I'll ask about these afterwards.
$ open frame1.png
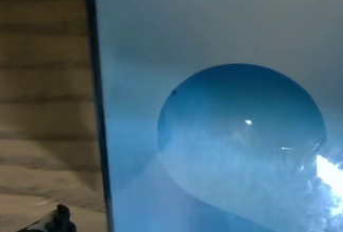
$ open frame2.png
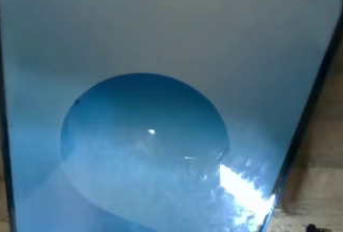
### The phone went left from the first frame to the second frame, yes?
Yes

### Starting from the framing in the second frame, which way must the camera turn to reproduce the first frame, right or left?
Left

